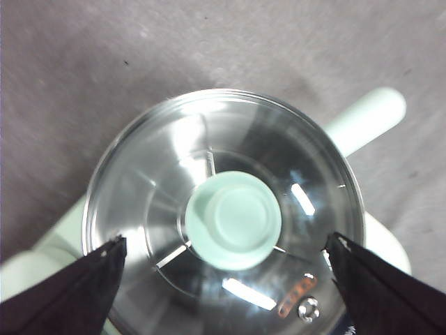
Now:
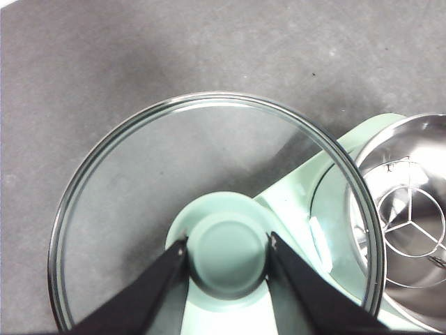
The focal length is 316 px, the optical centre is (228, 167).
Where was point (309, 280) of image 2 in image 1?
on the gripper
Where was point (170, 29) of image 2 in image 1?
out of view
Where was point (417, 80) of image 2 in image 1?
[246, 47]
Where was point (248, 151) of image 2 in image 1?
[60, 172]
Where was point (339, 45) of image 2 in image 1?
[150, 23]
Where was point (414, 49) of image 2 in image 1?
[238, 13]
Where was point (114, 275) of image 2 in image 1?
out of view
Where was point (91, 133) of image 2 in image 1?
out of view
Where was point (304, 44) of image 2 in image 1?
[108, 28]
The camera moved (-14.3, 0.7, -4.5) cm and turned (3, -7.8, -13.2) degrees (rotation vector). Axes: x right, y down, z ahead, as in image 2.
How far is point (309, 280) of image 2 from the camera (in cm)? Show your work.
In image 1: it moves with the camera, so can't triangulate
Depth by eye ≈ 8.6 cm
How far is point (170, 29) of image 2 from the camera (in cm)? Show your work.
In image 1: out of view, so can't triangulate
Depth by eye ≈ 40.4 cm
